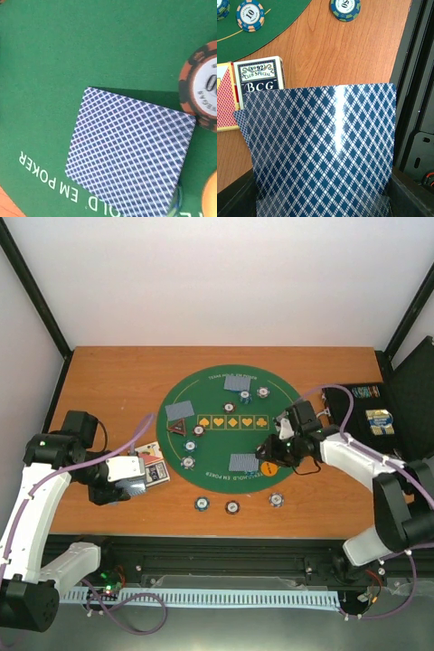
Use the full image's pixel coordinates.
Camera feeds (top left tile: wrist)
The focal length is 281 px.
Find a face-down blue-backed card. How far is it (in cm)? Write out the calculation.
Position in the image: (129, 157)
Edge pixels: (111, 207), (142, 101)
Size in pixels = √((142 − 111)² + (207 − 101)²) = 110 px
Actual size ≈ 6.1 cm
Distance = focal length × actual size / size in pixels = 281 × 6.1 / 110 = 15.6 cm
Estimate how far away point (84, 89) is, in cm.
18.4
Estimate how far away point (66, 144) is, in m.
0.201
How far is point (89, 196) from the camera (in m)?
0.195
